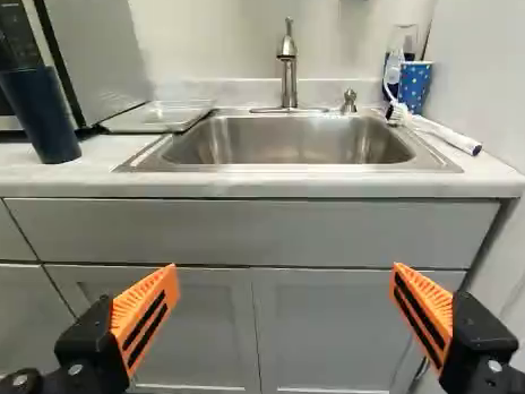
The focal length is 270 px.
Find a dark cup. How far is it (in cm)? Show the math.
Location: (31, 88)
Opposite edges: (24, 70), (55, 163)
Span in the image = √((55 - 24)² + (163 - 70)²) = 98 px
Physical span ≈ 16.3 cm
Distance = focal length · physical span / span in the image = 270 · 16.3 / 98 = 44.9 cm
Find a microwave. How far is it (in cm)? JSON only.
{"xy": [8, 23], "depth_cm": 49.5}
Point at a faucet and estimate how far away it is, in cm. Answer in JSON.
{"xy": [287, 49], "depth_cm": 78.3}
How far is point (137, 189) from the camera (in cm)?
47.0
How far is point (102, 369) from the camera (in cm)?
10.9
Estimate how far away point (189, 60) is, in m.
0.906
